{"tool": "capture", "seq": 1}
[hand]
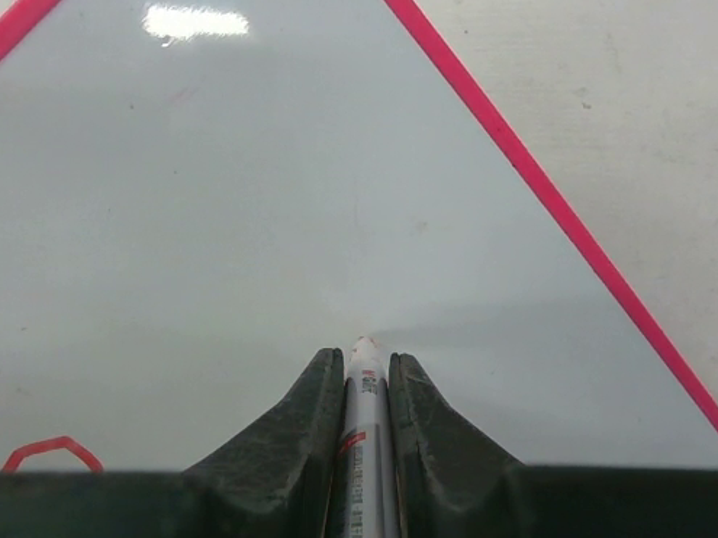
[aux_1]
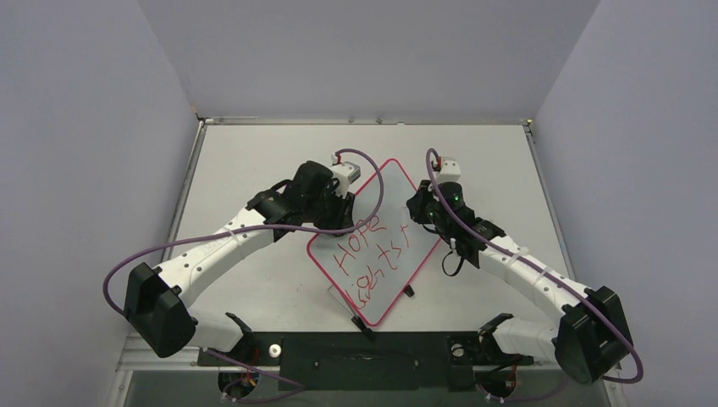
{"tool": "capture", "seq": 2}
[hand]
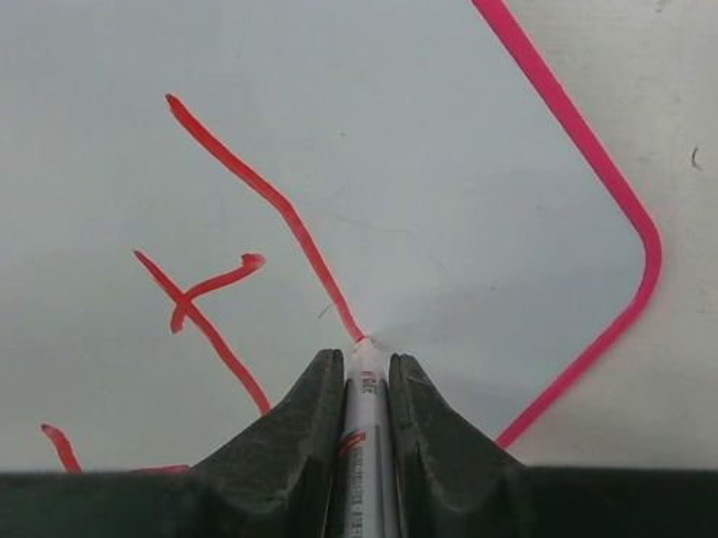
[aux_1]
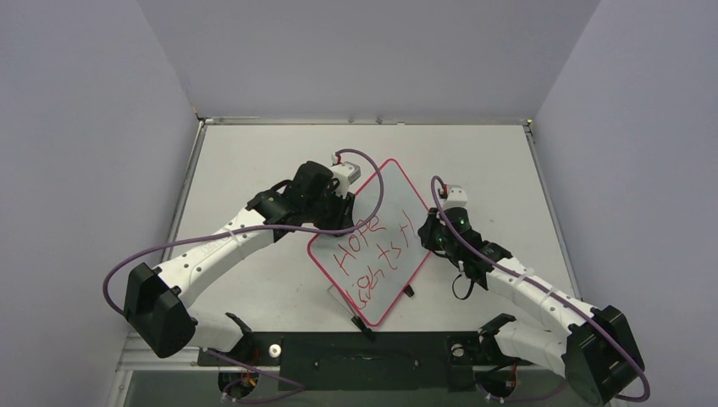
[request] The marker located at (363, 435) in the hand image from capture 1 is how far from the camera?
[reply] Approximately 4.3 inches.
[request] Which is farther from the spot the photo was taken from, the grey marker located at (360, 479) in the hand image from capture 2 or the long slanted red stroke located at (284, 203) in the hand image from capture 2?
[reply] The long slanted red stroke.
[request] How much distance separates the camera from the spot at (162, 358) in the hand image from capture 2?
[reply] Approximately 6.4 inches.
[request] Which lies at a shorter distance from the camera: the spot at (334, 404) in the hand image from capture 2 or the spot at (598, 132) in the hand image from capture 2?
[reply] The spot at (334, 404) in the hand image from capture 2.
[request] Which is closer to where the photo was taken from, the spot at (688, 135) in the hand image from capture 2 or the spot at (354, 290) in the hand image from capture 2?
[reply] The spot at (354, 290) in the hand image from capture 2.
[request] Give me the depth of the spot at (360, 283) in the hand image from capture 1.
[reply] Approximately 6.7 inches.
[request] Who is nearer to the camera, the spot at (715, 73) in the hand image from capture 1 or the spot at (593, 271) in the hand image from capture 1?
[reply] The spot at (593, 271) in the hand image from capture 1.
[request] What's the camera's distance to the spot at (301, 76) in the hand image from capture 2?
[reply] Approximately 5.7 inches.
